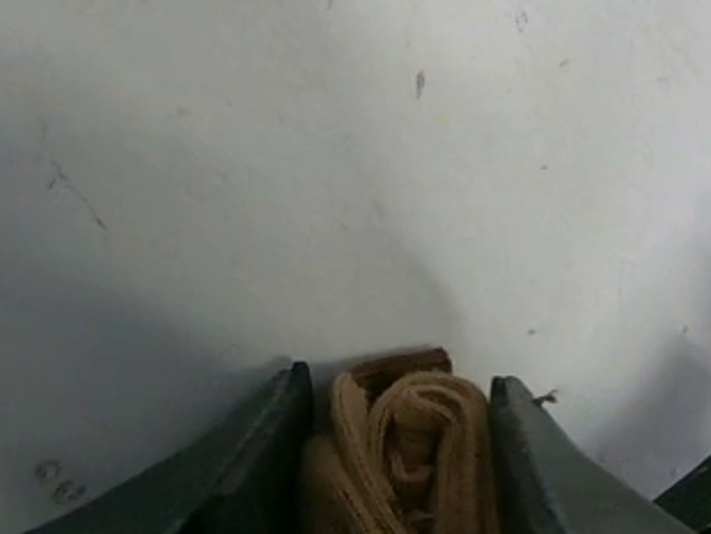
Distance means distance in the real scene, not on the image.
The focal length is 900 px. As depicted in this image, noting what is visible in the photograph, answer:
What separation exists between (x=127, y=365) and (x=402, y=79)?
6.3 centimetres

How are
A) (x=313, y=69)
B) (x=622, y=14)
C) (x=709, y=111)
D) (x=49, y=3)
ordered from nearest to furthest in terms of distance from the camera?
(x=49, y=3), (x=313, y=69), (x=622, y=14), (x=709, y=111)

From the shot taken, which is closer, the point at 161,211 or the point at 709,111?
the point at 161,211

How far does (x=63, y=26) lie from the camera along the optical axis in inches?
4.60

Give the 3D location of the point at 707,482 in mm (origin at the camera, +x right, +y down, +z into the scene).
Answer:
(72, 44, 178)

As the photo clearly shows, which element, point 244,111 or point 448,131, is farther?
point 448,131

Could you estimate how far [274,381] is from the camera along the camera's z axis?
0.14m

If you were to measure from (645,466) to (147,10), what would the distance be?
0.556 ft

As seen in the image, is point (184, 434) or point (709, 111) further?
point (709, 111)

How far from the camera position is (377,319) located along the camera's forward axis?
16.0cm

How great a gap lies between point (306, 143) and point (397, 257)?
29mm

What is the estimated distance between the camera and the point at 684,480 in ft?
0.60

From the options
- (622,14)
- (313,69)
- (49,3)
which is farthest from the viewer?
(622,14)

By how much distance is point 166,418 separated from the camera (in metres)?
0.14

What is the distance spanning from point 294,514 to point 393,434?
0.074 feet

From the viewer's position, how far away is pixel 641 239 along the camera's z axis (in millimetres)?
197

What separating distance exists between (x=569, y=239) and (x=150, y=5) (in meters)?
0.10

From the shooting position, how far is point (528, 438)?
4.29 inches

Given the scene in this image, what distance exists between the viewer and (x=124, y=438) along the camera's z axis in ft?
0.46

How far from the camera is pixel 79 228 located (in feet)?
0.41

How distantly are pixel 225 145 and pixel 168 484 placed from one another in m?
0.06

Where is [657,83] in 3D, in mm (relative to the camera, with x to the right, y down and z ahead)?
(63, -38, 184)

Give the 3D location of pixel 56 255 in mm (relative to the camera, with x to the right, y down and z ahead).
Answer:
(-40, -1, 125)
